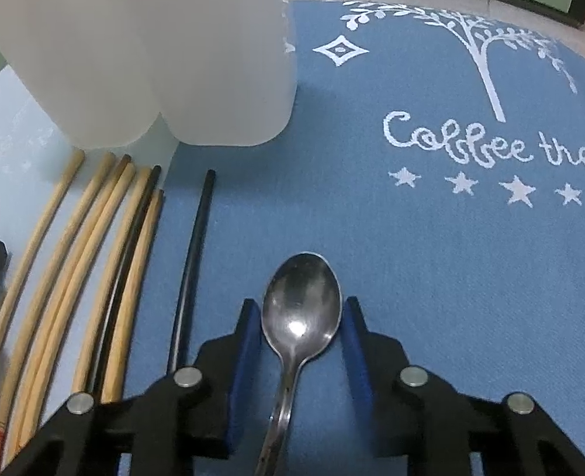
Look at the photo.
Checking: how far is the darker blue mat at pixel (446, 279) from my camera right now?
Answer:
12.7 centimeters
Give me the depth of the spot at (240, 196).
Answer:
15.6 centimeters
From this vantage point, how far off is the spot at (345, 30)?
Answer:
20.9 centimeters
